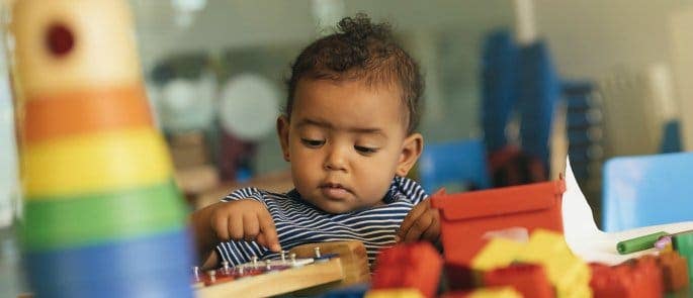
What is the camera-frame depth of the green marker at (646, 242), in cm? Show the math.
Opposite edges: (616, 247), (669, 234)
True span parallel to the image plane ≈ 3.9 cm
Apparent span = √((669 − 616)² + (247 − 234)²) = 55 px
Focal length ≈ 1040 px
Depth = focal length × true span ÷ apparent span = 1040 × 3.9 ÷ 55 = 73.7 cm
